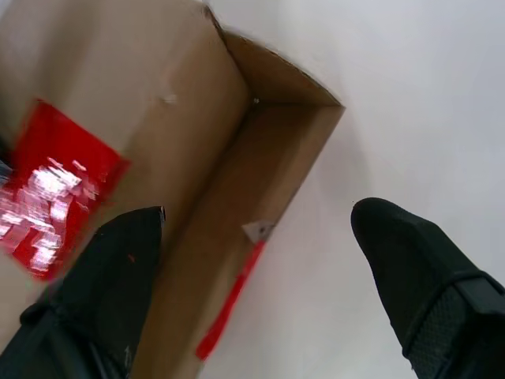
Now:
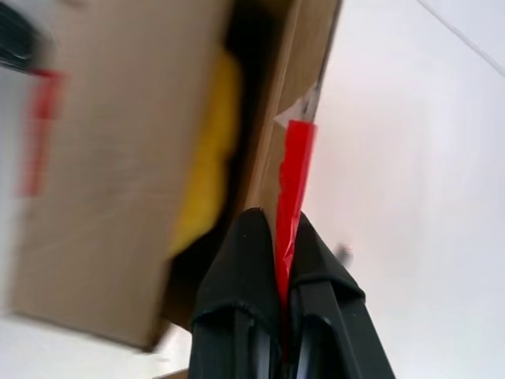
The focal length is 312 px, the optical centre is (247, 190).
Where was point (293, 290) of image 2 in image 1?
on the gripper
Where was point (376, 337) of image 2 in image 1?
on the gripper
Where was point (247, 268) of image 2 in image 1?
on the gripper
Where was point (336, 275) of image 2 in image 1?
on the gripper
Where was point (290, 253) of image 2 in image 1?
on the gripper
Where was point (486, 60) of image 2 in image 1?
out of view
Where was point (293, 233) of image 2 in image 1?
on the gripper
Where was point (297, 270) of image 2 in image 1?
on the gripper
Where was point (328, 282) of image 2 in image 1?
on the gripper
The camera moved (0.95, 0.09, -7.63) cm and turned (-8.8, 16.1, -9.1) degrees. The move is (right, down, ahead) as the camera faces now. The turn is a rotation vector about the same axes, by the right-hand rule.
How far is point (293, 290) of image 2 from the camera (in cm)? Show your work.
Match in image 1: it moves with the camera, so can't triangulate
Estimated depth: about 5.9 cm
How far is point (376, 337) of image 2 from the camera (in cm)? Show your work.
Match in image 1: it moves with the camera, so can't triangulate
Estimated depth: about 5.6 cm
